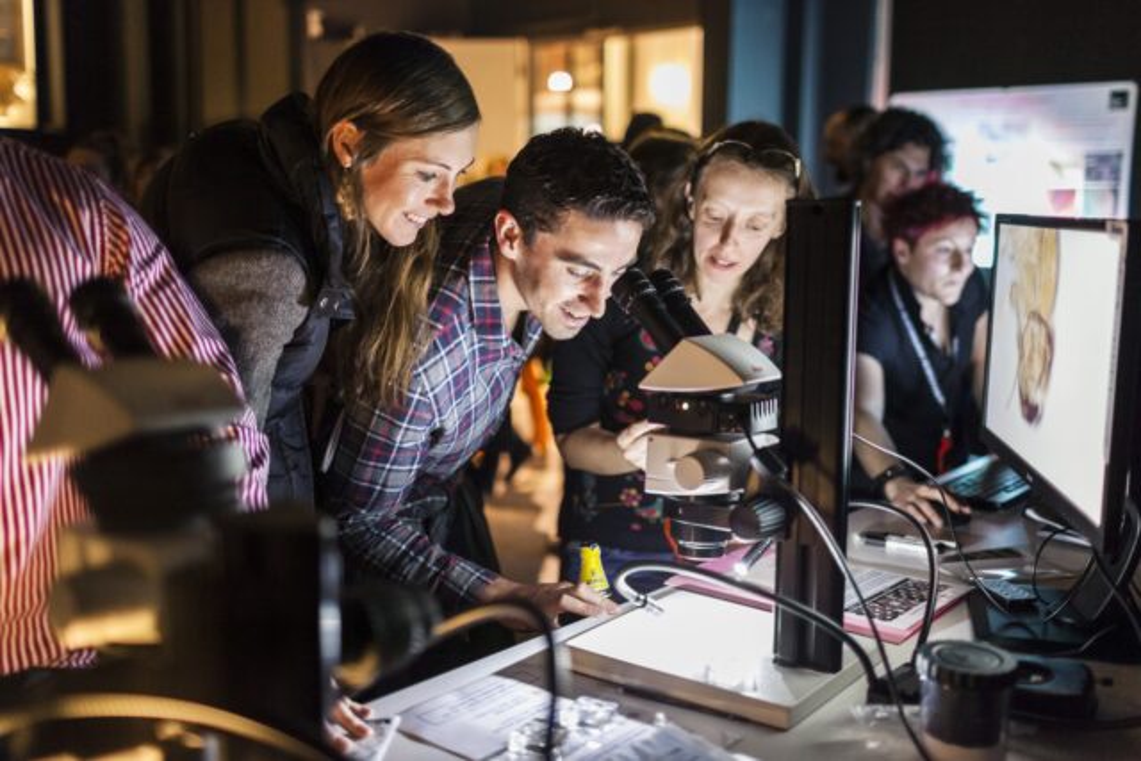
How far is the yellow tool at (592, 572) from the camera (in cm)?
162.3
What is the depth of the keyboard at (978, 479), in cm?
211.7
